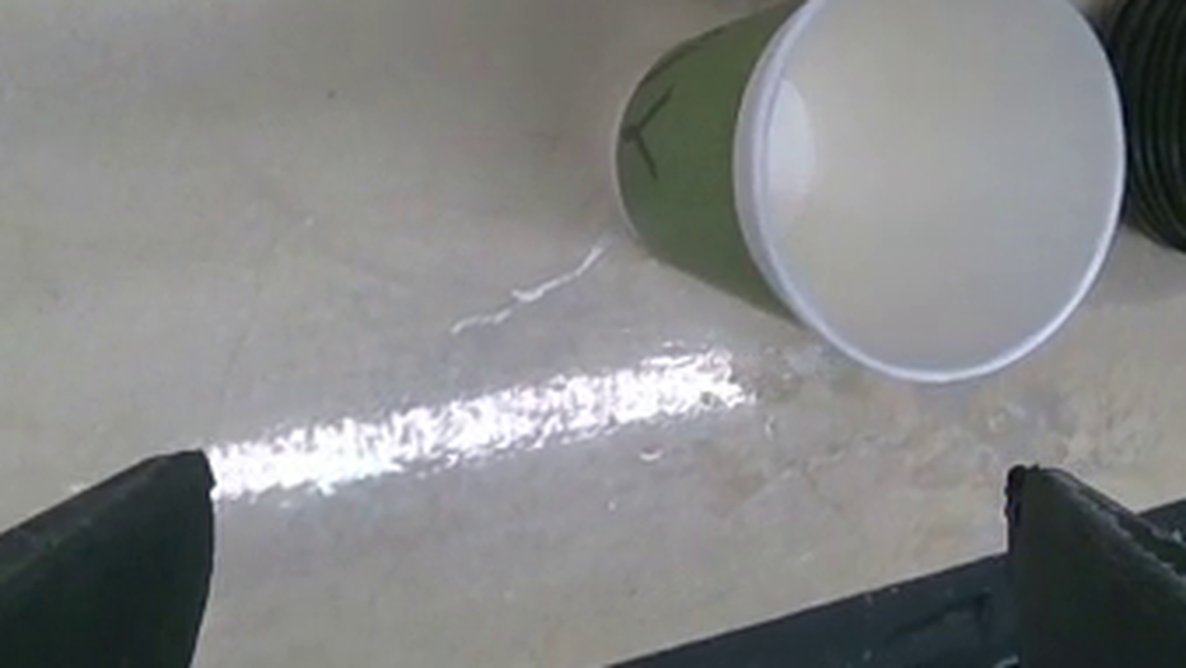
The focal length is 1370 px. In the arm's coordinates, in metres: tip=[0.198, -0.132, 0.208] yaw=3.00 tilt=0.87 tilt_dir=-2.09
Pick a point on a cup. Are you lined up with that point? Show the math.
Cup: pixel (879, 159)
Going straight down, the gripper lands at: (306, 322)
Offset right in the picture ≈ 0.138 m
Offset up in the picture ≈ 0.040 m
Picture right, in the arm's axes = (cos(yaw), sin(yaw)) = (cos(3.00), sin(3.00)) = (-0.990, 0.141)
Picture up, in the arm's axes = (-sin(yaw), cos(yaw)) = (-0.141, -0.990)
Move = offset right · picture right + offset up · picture up = 0.138 · (-0.990, 0.141) + 0.040 · (-0.141, -0.990) = (-0.142, -0.020) m
New position = tip + move = (0.198, -0.132) + (-0.142, -0.020) = (0.056, -0.152) m
Length of the move = √((-0.142)² + (-0.020)²) = 0.143 m
Lined up (within 0.02 m)? 0.143 ≥ 0.02, so no
